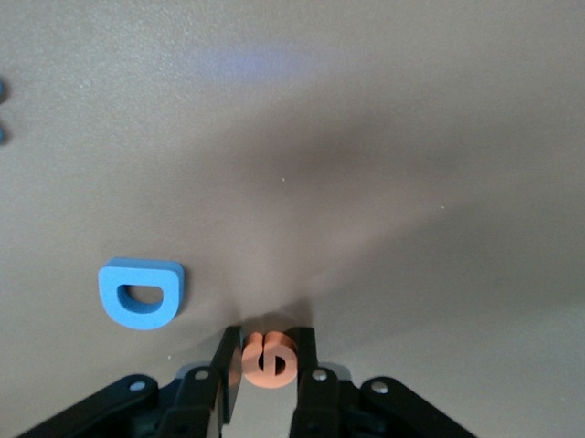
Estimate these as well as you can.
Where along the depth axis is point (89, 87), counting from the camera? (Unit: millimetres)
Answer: 123mm.
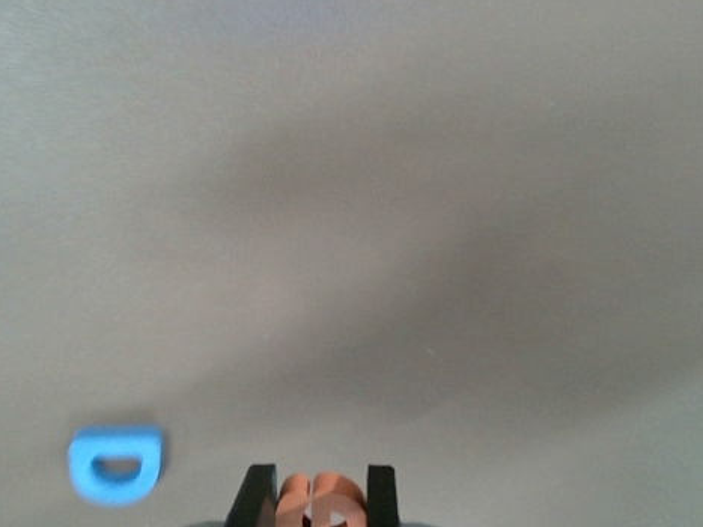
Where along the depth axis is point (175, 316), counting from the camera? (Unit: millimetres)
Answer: 209mm.
